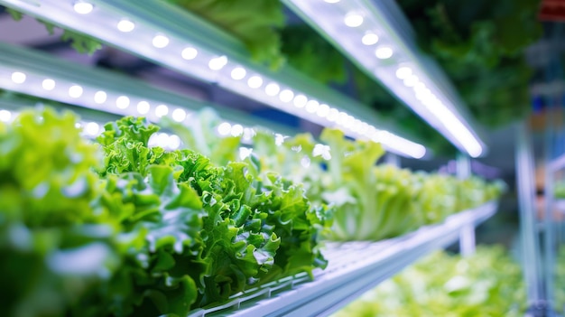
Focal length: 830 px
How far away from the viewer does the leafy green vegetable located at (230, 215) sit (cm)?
76.1 cm.
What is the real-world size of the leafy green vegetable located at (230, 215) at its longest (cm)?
23.0 cm.
